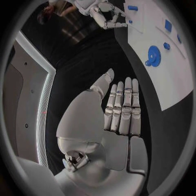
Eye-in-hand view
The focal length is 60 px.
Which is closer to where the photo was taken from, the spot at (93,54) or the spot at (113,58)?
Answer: The spot at (113,58), it seems.
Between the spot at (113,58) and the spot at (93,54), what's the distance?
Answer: 41.3 cm
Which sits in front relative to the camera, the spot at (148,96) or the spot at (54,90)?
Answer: The spot at (148,96), I think.
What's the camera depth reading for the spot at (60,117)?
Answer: Close to 83.1 cm.
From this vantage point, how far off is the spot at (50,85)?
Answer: Estimated at 125.2 cm.
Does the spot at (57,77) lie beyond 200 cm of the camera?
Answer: Nope.
